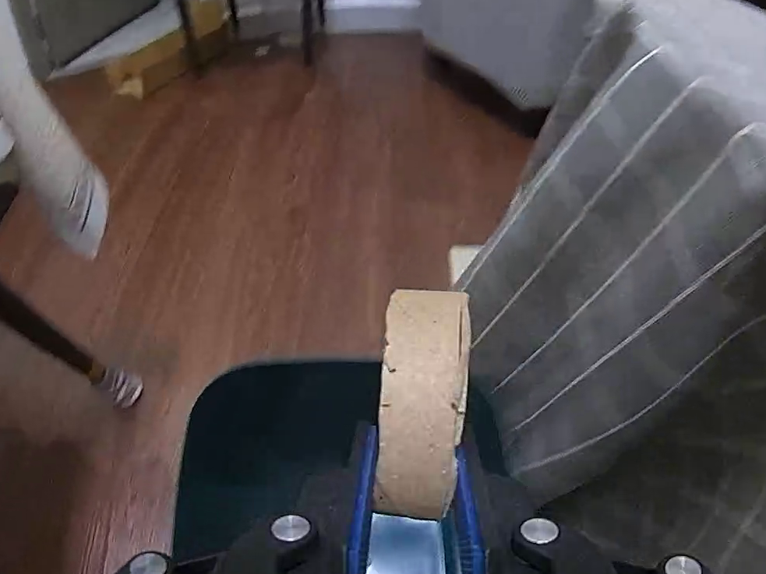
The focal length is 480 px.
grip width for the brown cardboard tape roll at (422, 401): 1.9 cm
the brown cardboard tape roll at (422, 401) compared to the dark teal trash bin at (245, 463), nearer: the brown cardboard tape roll
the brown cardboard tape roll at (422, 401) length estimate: 5.6 cm
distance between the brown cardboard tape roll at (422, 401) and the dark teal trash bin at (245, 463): 35.1 cm
